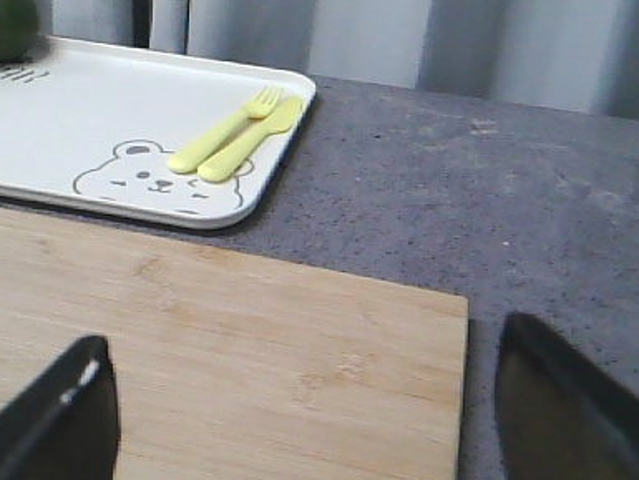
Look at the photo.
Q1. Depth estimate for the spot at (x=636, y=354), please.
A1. Around 0.446 m.

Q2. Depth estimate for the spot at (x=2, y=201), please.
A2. Around 0.516 m.

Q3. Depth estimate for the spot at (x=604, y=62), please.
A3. Around 0.724 m.

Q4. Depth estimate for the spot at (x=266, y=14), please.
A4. Around 0.770 m.

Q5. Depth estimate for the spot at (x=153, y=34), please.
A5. Around 0.775 m.

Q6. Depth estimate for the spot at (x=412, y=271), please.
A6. Around 0.493 m.

